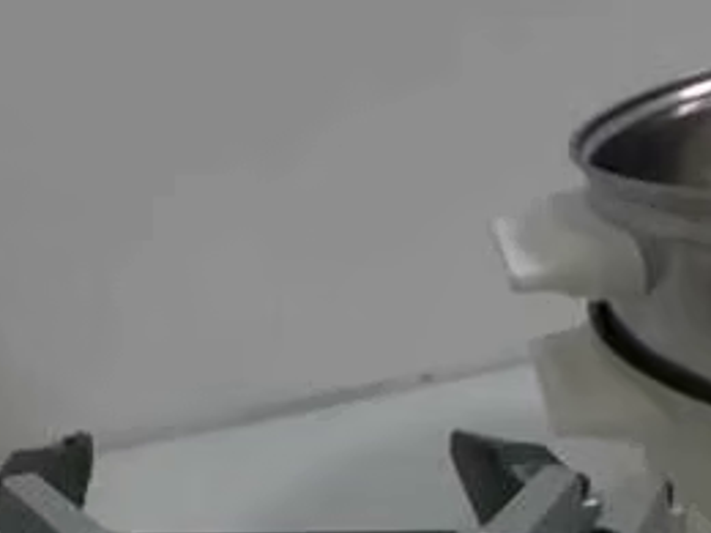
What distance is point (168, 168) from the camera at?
The distance from the camera to point (168, 168) is 0.665 metres.
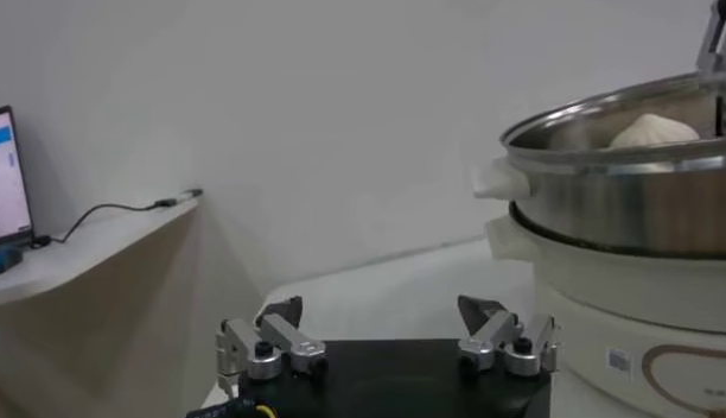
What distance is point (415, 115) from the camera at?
The distance from the camera to point (415, 115) is 0.656 metres.
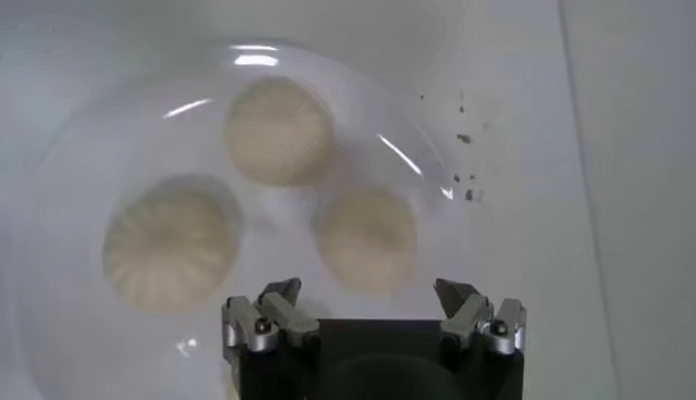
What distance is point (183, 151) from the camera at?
The distance from the camera to point (183, 151) is 0.269 metres.
